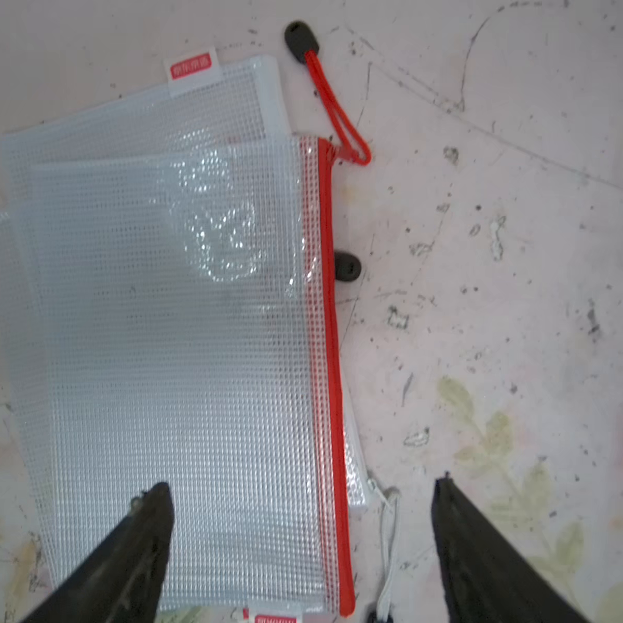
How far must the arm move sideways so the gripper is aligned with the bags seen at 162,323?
Left 78 millimetres.
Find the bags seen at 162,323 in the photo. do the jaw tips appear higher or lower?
Lower.
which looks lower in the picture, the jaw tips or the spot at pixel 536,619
The spot at pixel 536,619.
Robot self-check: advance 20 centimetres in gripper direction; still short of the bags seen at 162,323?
Nope.
